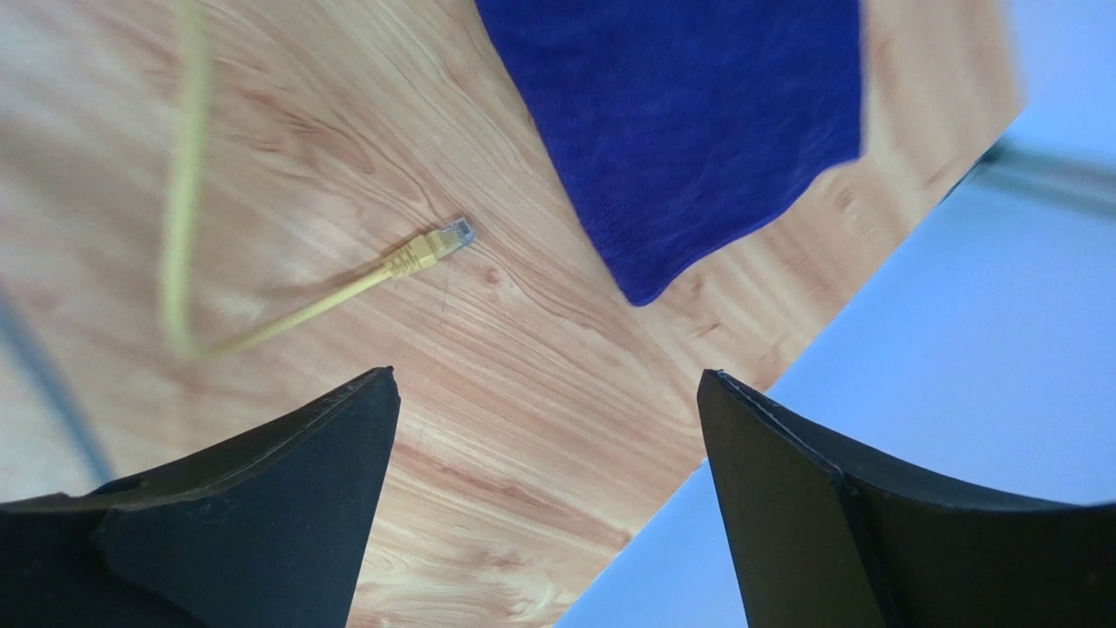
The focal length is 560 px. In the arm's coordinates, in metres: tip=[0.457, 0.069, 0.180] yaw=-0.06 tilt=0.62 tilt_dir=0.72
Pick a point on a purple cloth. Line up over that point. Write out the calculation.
Purple cloth: at (691, 94)
Where the gripper would land: (412, 229)
Gap right in the image ~ 0.144 m
Gap up in the image ~ 0.054 m
Image right, in the arm's axes = (cos(yaw), sin(yaw)) = (cos(-0.06), sin(-0.06)) = (0.998, -0.060)
Image up, in the arm's axes = (-sin(yaw), cos(yaw)) = (0.060, 0.998)
Move = gap right * image right + gap up * image up = 0.144 * (0.998, -0.060) + 0.054 * (0.060, 0.998) = (0.147, 0.045) m
Goal = tip + move = (0.457, 0.069) + (0.147, 0.045) = (0.604, 0.114) m
Distance to move = sqrt(0.147**2 + 0.045**2) = 0.154 m
Lined up to begin with (within 0.02 m)? 0.154 >= 0.02, so no
